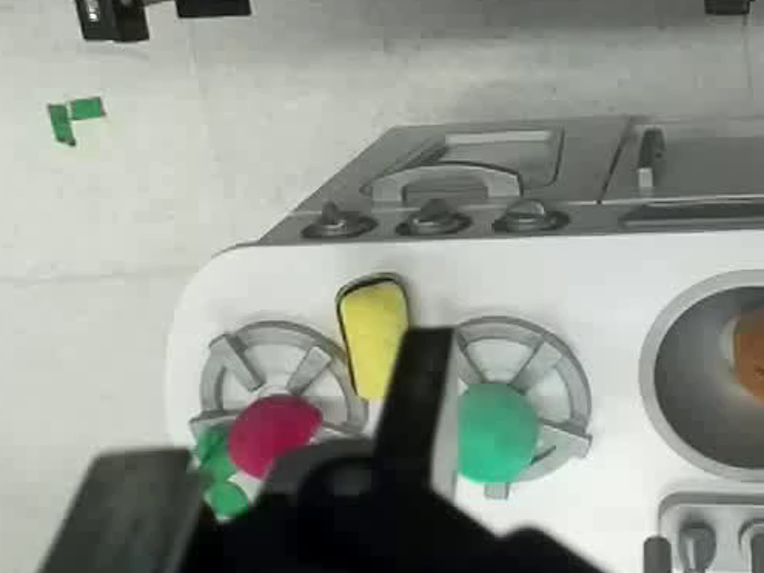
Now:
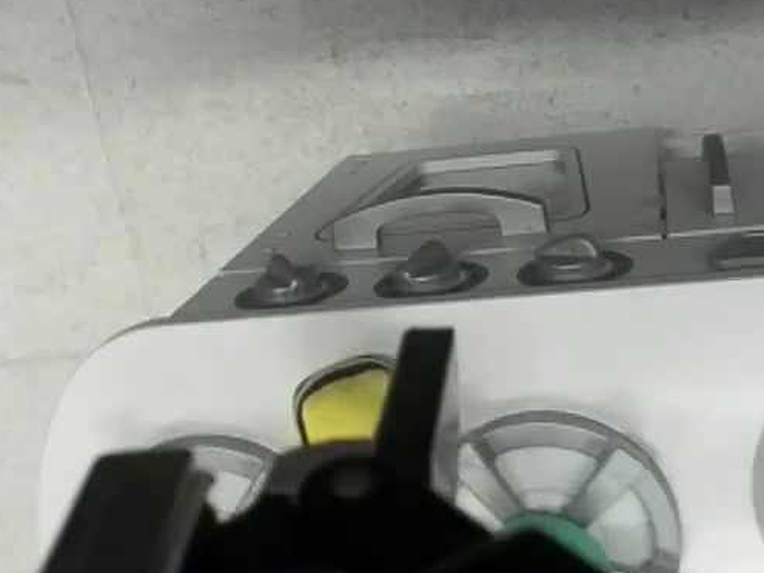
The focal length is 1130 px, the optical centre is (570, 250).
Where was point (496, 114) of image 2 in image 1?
[511, 97]
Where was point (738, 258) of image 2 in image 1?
[639, 220]
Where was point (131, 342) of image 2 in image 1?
[226, 258]
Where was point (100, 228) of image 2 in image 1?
[201, 173]
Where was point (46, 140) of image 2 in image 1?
[162, 102]
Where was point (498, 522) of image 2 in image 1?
[469, 390]
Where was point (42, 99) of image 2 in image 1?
[160, 69]
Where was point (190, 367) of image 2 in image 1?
[269, 275]
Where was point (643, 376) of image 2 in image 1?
[569, 297]
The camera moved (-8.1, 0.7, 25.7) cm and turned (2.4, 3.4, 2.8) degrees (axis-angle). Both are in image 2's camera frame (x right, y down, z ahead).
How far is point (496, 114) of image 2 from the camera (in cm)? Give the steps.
Same point in image 1: (511, 97)
Lens distortion: small
With the camera's turn undone = (511, 97) rotated by (-2.4, -3.4, -2.8) degrees = (438, 149)
Parallax in x = 438 - 496 = -58 px
Pixels from centre = 438 - 570 = -132 px
Depth = (focal length * move right - pixels from centre * move ahead) / parallax = (1130 * (-8.1) - (-132) * 25.7) / (-58) = (-9153 - (-3392.4)) / (-58) = -5760.6 / (-58) = 99.3 cm
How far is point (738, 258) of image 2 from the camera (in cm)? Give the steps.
Same point in image 1: (639, 220)
Lens distortion: small
With the camera's turn undone = (639, 220) rotated by (-2.4, -3.4, -2.8) degrees = (571, 266)
Parallax in x = 571 - 738 = -167 px
Pixels from centre = 571 - 570 = 1 px
Depth = (focal length * move right - pixels from centre * move ahead) / parallax = (1130 * (-8.1) - 1 * 25.7) / (-167) = (-9153 - 25.7) / (-167) = -9178.7 / (-167) = 55.0 cm
